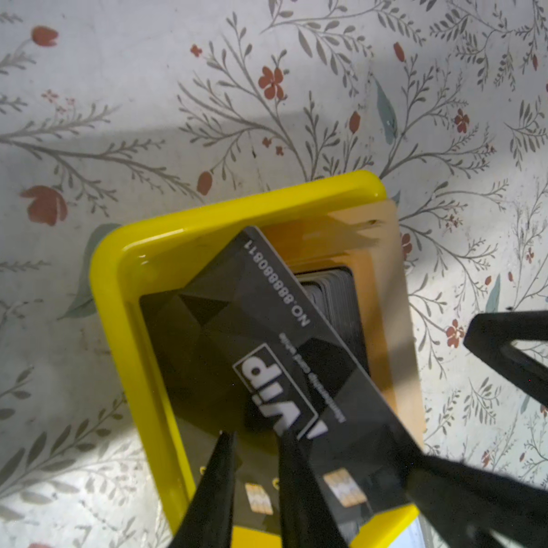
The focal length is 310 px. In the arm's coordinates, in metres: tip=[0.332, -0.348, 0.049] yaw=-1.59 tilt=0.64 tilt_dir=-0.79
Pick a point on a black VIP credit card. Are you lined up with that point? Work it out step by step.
Black VIP credit card: pixel (262, 373)
Spot straight below the gripper: (250, 450)
Offset right in the picture ≈ 0.002 m
Offset up in the picture ≈ 0.024 m
Picture right, in the arm's axes = (cos(yaw), sin(yaw)) = (cos(-1.59), sin(-1.59)) = (-0.019, -1.000)
Picture up, in the arm's axes = (-sin(yaw), cos(yaw)) = (1.000, -0.019)
Move = offset right × picture right + offset up × picture up = 0.002 × (-0.019, -1.000) + 0.024 × (1.000, -0.019) = (0.024, -0.002) m
New position = tip + move = (0.332, -0.348) + (0.024, -0.002) = (0.356, -0.350) m
Length of the move = √(0.024² + (-0.002)²) = 0.024 m
Lined up (within 0.02 m)? 0.024 ≥ 0.02, so no
